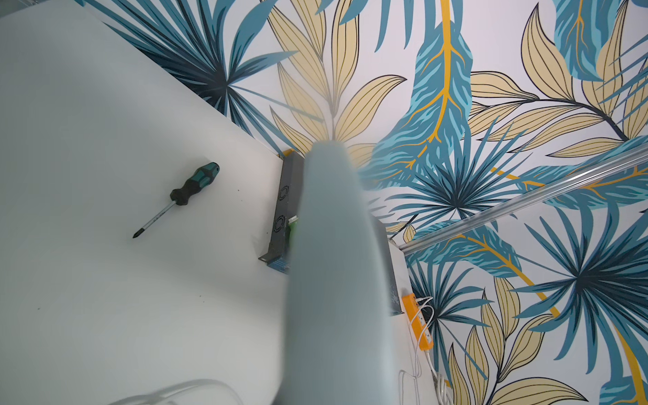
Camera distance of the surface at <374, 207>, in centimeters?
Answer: That's 82.5 centimeters.
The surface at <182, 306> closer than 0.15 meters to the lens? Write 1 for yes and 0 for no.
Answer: 0
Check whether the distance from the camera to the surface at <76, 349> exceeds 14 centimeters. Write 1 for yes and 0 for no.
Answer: 1
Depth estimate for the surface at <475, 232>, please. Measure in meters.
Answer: That's 0.866 meters.
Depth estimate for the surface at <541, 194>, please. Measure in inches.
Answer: Roughly 30.0 inches.
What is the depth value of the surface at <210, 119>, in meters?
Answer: 0.483 meters from the camera.
